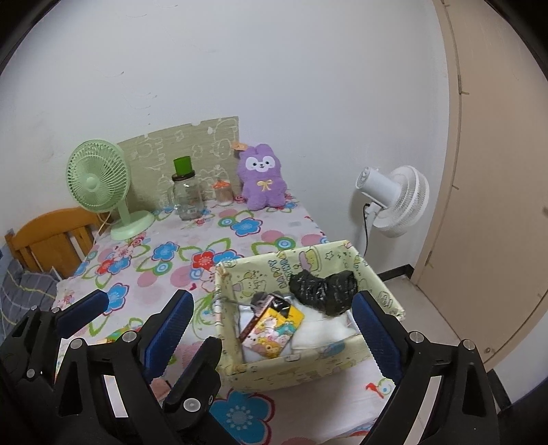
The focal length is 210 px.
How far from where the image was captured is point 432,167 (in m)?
0.855

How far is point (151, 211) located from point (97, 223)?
251 mm

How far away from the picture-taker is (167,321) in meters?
0.080

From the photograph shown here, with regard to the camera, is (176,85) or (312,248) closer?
(312,248)

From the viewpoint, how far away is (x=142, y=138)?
0.563 meters

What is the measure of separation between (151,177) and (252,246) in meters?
0.475

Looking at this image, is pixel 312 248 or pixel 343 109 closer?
pixel 312 248

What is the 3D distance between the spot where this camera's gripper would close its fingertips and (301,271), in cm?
18.0

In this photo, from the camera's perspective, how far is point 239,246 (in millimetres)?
476

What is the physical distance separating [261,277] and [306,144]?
57.8 cm

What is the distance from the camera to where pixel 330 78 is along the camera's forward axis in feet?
1.905

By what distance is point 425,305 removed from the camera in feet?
3.401

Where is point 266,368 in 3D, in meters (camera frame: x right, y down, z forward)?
(-0.005, 0.114, 0.154)

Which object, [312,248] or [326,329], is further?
[312,248]

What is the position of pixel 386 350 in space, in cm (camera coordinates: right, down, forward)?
(4.7, 4.8, 6.8)

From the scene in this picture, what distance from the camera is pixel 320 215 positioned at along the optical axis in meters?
0.868

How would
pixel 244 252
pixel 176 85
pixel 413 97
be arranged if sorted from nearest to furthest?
pixel 244 252, pixel 176 85, pixel 413 97

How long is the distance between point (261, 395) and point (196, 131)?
70.7cm

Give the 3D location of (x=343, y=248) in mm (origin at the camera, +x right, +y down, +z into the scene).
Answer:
(105, 20, 301)

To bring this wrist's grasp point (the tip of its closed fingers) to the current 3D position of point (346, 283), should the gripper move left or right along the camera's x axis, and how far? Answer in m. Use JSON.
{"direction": "right", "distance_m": 0.080}

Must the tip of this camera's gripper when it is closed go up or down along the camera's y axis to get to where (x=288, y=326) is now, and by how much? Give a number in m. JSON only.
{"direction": "down", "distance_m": 0.074}

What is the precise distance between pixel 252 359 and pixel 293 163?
65.3cm

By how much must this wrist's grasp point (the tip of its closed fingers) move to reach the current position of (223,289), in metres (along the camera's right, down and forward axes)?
(-0.060, 0.031, 0.119)

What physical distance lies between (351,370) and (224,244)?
14.78 inches

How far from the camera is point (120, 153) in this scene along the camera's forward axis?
40.9 cm

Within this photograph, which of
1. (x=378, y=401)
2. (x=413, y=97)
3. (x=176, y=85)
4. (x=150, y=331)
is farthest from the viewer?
(x=413, y=97)

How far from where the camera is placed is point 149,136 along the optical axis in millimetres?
567
